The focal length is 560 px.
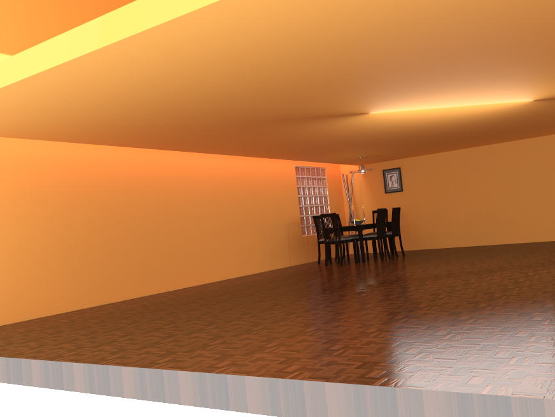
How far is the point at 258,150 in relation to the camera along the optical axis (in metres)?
7.59

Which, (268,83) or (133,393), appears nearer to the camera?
(133,393)

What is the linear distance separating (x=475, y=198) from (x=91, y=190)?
6.49 metres

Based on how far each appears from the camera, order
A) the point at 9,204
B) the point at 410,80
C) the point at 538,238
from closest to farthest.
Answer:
1. the point at 410,80
2. the point at 9,204
3. the point at 538,238

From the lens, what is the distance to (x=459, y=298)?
414 centimetres

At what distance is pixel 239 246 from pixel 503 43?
213 inches

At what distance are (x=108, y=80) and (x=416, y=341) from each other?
8.20 feet

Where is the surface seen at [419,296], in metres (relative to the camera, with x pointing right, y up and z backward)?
(1.13, -0.70, -4.47)

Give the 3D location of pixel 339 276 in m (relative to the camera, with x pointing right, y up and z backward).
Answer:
(0.75, -0.82, -6.82)

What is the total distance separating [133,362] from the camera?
10.2 feet

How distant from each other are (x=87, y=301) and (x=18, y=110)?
2.61 meters

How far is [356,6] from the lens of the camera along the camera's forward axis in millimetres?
2818

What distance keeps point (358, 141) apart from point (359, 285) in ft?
8.76

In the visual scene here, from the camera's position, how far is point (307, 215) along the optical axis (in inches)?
397

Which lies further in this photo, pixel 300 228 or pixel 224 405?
pixel 300 228

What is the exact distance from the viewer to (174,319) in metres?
4.63

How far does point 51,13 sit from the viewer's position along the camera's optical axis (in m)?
6.19

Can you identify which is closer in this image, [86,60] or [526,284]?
[86,60]

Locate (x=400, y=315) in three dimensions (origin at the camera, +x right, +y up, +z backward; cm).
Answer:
(81, -70, -370)

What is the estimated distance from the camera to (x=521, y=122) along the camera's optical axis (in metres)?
7.36

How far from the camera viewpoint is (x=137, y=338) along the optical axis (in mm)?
3887

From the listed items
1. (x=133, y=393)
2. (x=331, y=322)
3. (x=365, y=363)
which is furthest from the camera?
(x=331, y=322)

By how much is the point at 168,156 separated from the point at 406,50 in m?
4.40
